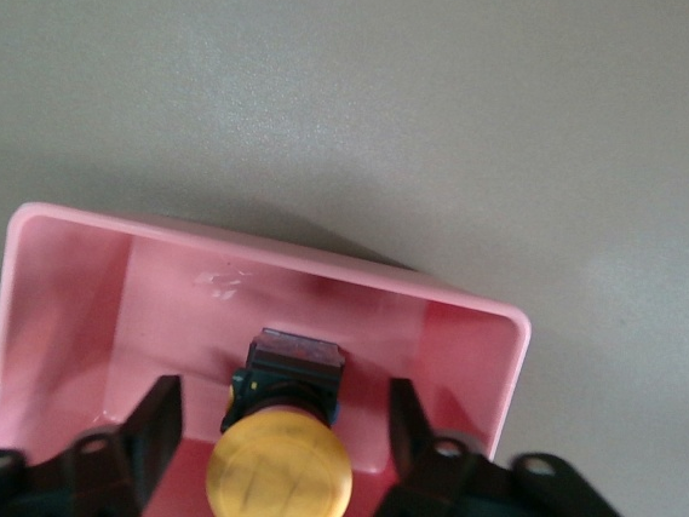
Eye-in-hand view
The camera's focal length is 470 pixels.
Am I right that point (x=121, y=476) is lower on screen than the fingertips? yes
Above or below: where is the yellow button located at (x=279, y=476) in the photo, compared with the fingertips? below
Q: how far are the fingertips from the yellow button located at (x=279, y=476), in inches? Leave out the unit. 1.7
